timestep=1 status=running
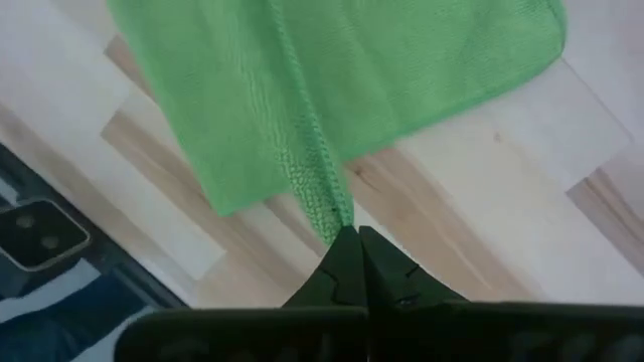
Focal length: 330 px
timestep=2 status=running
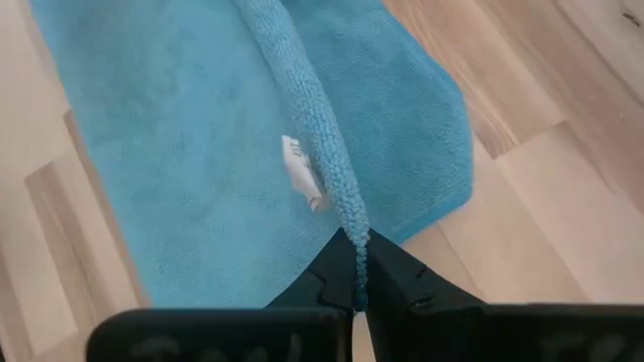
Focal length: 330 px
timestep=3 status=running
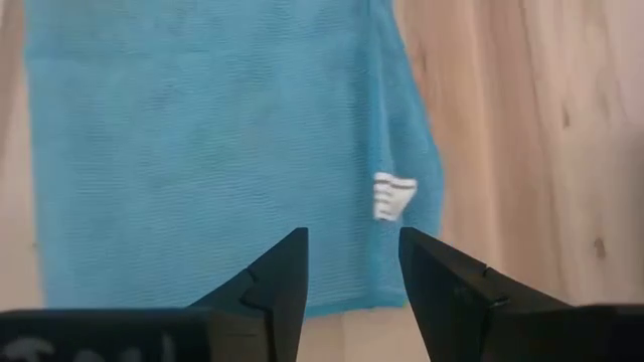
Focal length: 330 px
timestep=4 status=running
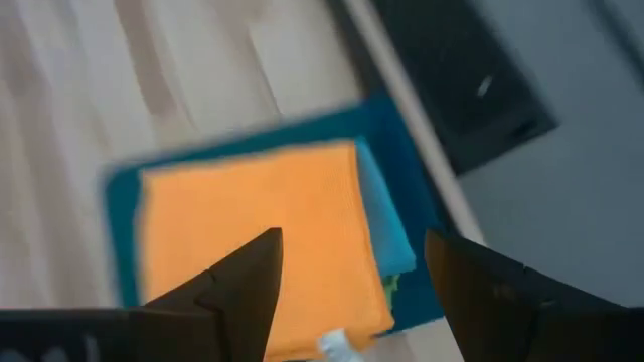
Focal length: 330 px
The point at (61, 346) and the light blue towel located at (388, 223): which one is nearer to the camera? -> point at (61, 346)
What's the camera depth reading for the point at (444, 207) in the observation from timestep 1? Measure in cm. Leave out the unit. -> 19.7
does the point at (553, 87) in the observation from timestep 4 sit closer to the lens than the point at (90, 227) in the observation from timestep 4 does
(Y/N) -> N
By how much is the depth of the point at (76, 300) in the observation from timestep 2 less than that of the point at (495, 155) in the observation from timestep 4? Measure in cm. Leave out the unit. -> 42.5
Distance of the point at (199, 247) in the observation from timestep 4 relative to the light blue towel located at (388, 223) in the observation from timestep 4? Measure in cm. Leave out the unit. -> 12.6
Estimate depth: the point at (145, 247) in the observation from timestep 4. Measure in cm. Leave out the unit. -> 20.9
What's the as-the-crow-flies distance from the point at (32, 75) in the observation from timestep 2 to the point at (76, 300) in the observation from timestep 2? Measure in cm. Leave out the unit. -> 16.2
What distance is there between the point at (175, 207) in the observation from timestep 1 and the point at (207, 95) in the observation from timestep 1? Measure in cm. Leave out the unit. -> 7.8
